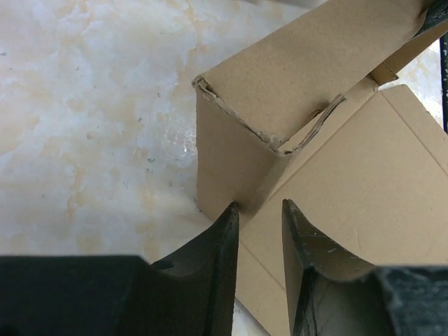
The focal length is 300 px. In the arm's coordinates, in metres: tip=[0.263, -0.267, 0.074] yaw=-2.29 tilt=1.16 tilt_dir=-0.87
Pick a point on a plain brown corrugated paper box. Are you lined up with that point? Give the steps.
Plain brown corrugated paper box: pixel (351, 153)
Where the gripper would land, going straight down: (233, 219)
Gap right in the picture: about 0.100 m
Gap up in the picture: about 0.057 m
Picture right, in the arm's axes = (cos(yaw), sin(yaw)) = (cos(-2.29), sin(-2.29)) = (-0.659, -0.752)
Picture up, in the arm's axes = (-sin(yaw), cos(yaw)) = (0.752, -0.659)
Move = gap right * picture right + gap up * picture up = 0.100 * (-0.659, -0.752) + 0.057 * (0.752, -0.659) = (-0.023, -0.113) m
Target = tip + move = (0.263, -0.267) + (-0.023, -0.113) = (0.240, -0.380) m
Distance to move = sqrt((-0.023)^2 + (-0.113)^2) = 0.115 m
Lined up (within 0.02 m)? 0.115 >= 0.02, so no
